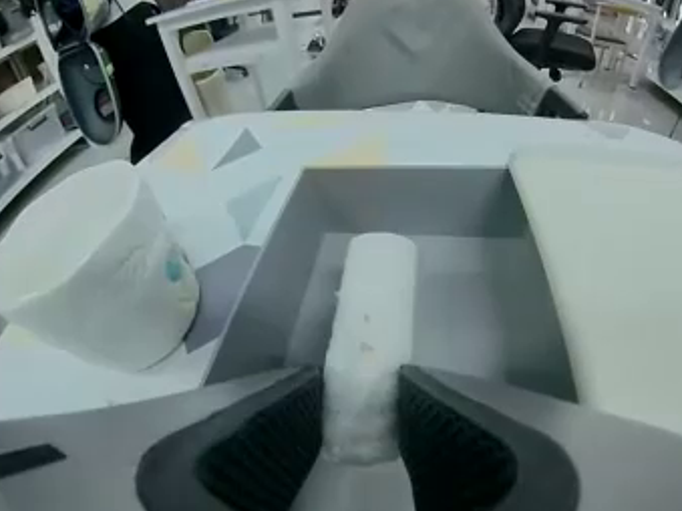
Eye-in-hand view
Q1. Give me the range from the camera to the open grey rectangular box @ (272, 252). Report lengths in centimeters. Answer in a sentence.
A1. The open grey rectangular box @ (272, 252) has a depth from the camera of 15.4 cm.

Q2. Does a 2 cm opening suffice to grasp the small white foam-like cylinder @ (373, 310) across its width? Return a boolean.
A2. false

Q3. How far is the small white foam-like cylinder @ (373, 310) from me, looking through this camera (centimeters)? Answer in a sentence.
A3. The depth of the small white foam-like cylinder @ (373, 310) is 11.3 cm.

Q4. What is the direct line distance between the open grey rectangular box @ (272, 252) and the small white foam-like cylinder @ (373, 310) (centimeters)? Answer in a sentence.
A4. The direct distance between the open grey rectangular box @ (272, 252) and the small white foam-like cylinder @ (373, 310) works out to 6.7 cm.

